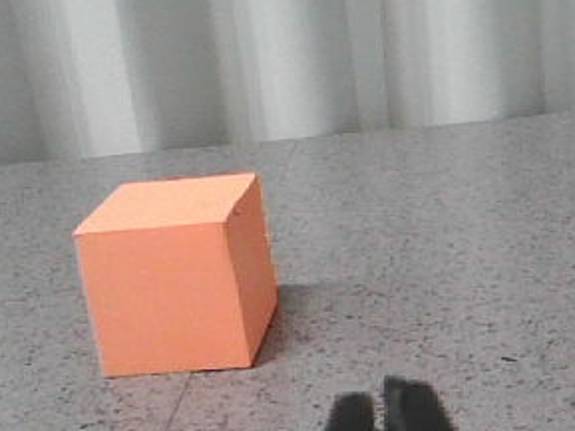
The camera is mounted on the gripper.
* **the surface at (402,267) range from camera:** 0.461 m
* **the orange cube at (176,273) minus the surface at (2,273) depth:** -0.151 m
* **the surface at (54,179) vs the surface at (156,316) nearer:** the surface at (156,316)
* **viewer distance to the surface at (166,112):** 0.728 m
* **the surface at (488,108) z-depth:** 0.693 m
